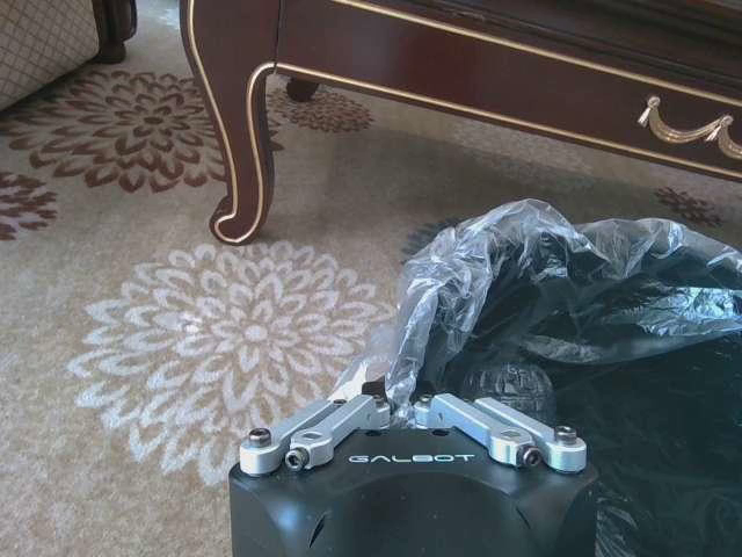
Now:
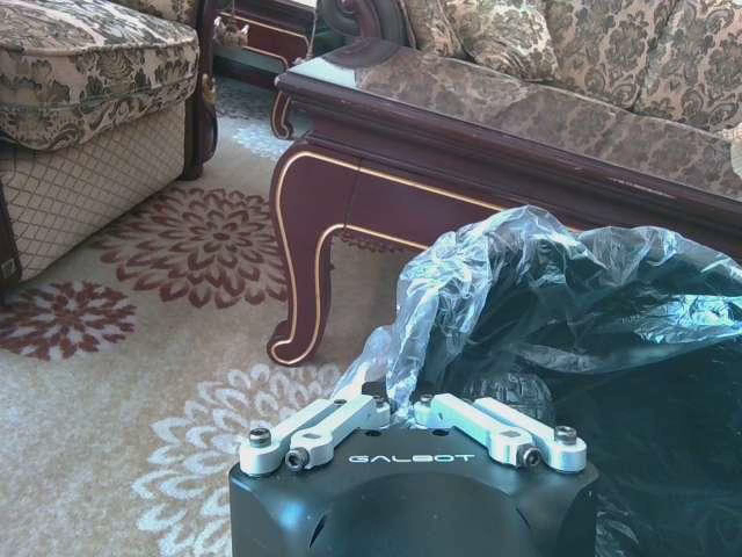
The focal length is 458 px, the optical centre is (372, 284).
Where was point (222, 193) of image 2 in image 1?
[151, 76]
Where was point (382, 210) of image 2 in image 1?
[315, 40]
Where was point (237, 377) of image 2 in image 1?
[179, 258]
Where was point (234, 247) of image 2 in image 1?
[169, 131]
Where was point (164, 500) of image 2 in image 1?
[103, 378]
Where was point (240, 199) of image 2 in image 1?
[173, 82]
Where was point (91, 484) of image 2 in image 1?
[18, 367]
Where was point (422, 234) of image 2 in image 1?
[365, 69]
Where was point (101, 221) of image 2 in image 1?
[2, 101]
